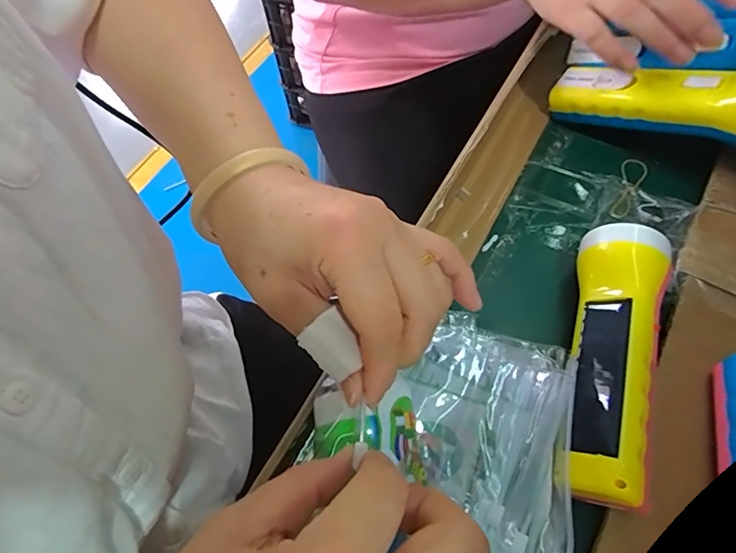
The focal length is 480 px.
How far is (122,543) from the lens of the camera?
212 mm

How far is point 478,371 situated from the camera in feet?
0.99

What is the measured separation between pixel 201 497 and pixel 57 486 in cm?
13.2

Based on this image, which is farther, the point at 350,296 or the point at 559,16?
the point at 559,16

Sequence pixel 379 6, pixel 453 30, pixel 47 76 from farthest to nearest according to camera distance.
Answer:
1. pixel 453 30
2. pixel 379 6
3. pixel 47 76

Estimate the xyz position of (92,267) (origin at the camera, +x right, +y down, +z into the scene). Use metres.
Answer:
(-0.126, -0.004, 0.219)

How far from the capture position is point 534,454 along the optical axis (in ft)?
0.87

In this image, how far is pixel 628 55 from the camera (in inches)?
13.06

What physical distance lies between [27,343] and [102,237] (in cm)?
6.2

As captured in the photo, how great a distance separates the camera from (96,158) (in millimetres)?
235

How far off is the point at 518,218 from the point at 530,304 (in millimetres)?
70

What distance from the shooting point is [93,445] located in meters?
0.20

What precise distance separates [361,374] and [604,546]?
0.530 feet

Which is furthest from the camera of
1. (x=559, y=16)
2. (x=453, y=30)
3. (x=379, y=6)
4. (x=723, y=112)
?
(x=453, y=30)

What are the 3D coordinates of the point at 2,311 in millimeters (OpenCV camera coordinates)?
(-132, 13, 173)

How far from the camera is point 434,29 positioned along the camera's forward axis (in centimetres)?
61.4

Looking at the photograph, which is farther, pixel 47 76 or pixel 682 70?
pixel 682 70

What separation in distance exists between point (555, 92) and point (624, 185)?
96 millimetres

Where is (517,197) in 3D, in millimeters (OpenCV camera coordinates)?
(120, -63, 385)

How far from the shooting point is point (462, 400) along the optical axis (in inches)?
11.60

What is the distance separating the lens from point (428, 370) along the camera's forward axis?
0.30 m

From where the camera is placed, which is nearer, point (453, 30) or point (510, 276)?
point (510, 276)

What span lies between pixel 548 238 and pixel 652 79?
0.447 ft
